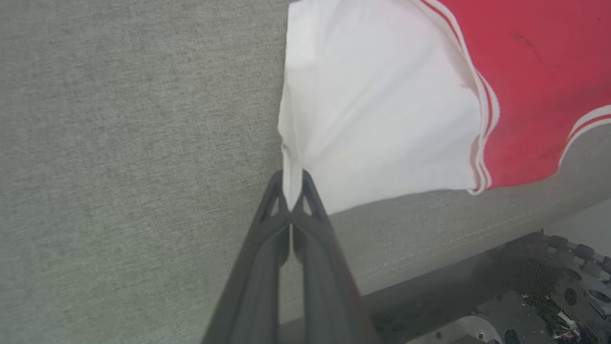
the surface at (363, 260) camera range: 0.180 meters.
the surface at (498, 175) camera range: 0.194 meters.
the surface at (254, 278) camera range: 0.063 meters.
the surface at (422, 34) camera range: 0.180 meters.
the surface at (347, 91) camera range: 0.165 meters.
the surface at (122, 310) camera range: 0.146 meters.
